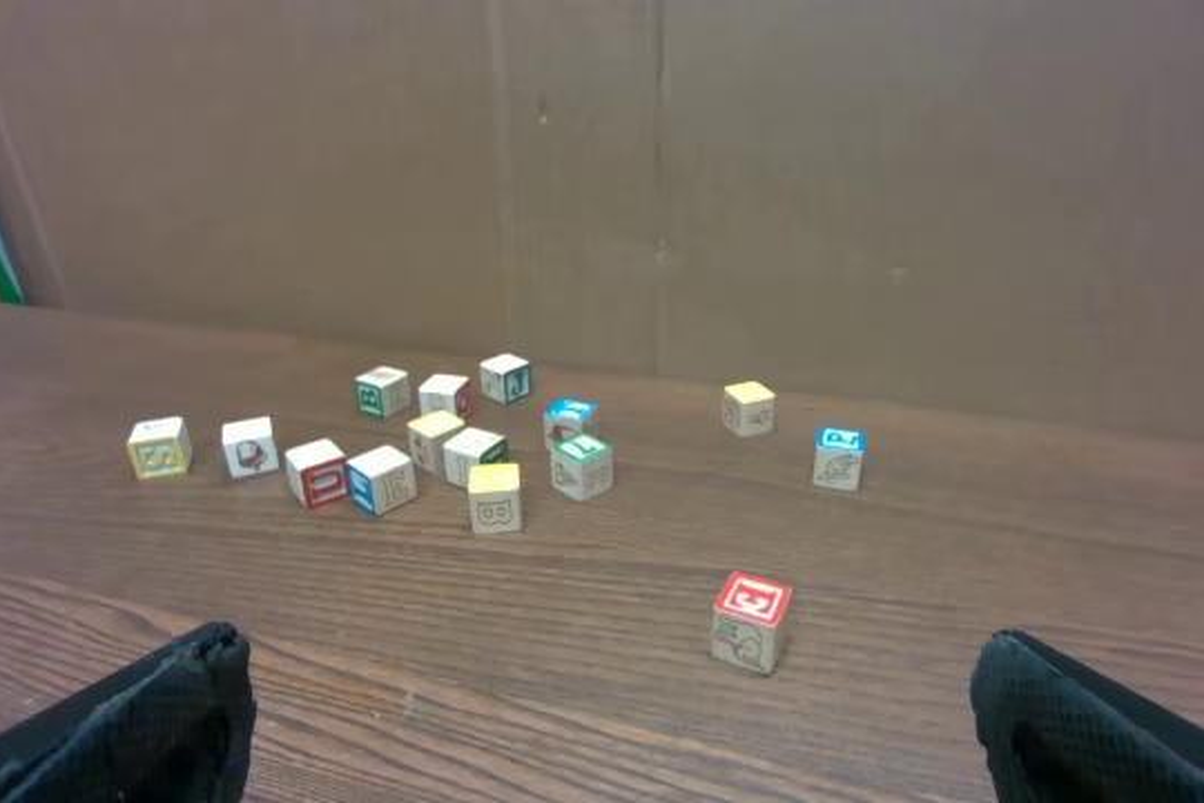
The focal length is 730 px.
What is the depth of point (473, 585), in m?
0.393
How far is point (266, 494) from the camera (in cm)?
47.6
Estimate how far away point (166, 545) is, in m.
0.425
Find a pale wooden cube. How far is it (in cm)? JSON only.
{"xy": [752, 603], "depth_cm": 33.3}
